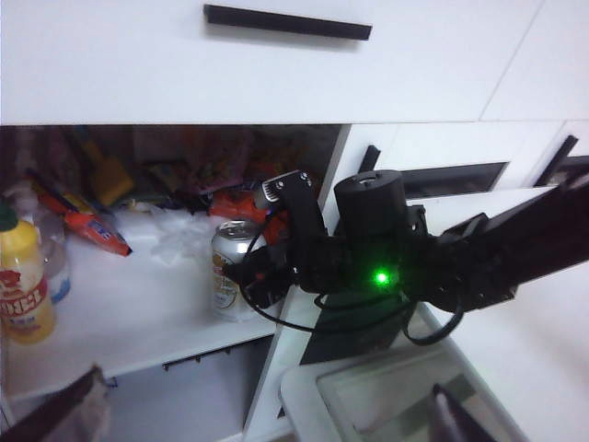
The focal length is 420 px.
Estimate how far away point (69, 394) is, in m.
0.083
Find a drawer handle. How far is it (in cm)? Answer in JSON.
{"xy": [217, 14], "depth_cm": 32.7}
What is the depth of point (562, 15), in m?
0.492
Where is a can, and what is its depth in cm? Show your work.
Pixel: (234, 235)
Edges: (231, 319), (236, 220)
Size in the image = √((236 − 231)² + (319 − 220)²) = 99 px
Physical size ≈ 12.5 cm
Depth = focal length × physical size ÷ size in the image = 420 × 12.5 ÷ 99 = 53.0 cm
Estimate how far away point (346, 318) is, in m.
0.798
